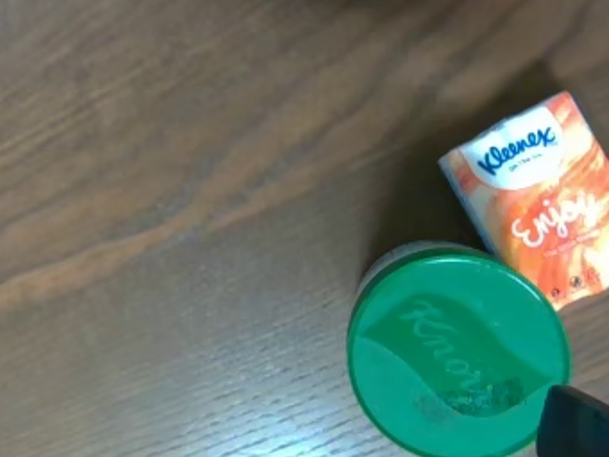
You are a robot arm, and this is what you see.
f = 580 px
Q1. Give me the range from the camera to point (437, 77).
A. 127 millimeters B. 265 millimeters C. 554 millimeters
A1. B.

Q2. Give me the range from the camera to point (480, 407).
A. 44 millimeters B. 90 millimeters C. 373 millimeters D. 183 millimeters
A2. D.

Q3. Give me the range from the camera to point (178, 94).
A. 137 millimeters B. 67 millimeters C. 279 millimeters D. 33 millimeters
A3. C.

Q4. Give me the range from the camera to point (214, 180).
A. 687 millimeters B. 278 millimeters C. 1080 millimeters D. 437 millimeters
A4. B.

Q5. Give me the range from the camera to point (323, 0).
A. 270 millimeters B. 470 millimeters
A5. A.

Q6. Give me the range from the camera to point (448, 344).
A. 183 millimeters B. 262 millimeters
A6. A.

